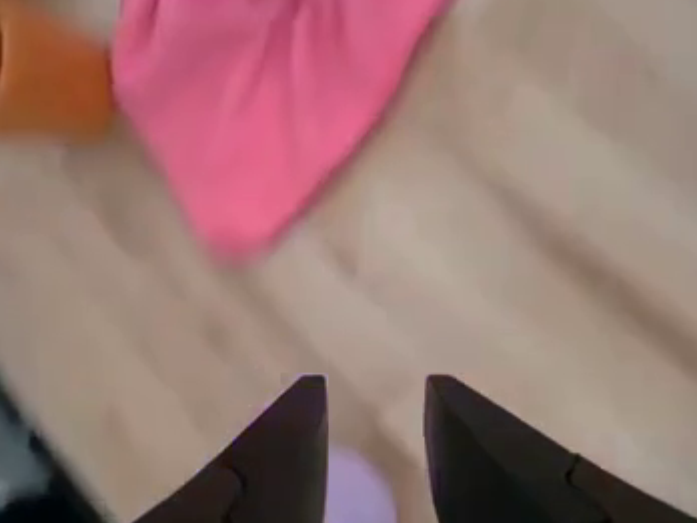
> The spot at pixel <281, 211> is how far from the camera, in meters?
0.370 meters
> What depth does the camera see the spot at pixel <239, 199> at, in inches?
14.9 inches
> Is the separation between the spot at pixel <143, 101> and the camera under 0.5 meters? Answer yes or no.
yes
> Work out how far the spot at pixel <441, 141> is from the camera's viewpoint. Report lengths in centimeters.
34.4 centimeters
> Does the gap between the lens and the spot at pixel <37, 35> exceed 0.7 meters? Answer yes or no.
no
